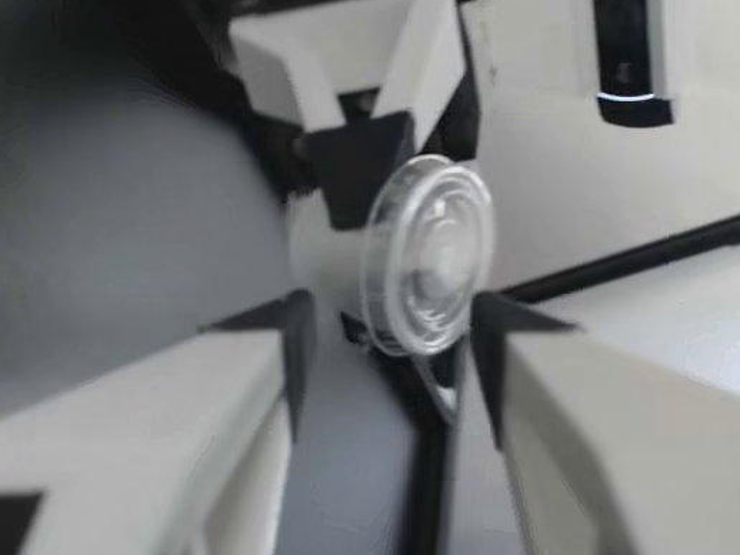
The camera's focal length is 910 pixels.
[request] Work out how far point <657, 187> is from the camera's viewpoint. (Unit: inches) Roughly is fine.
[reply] About 31 in from the camera.
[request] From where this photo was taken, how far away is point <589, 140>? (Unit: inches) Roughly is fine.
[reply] Close to 32 in.
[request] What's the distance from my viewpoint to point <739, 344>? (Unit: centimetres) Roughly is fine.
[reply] 71 cm from the camera.
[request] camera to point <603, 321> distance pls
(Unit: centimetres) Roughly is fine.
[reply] It's roughly 75 cm from the lens.
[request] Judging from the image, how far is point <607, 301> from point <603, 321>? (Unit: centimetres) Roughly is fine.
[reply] It comes to 2 cm.
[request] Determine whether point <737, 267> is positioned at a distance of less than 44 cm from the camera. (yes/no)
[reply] No
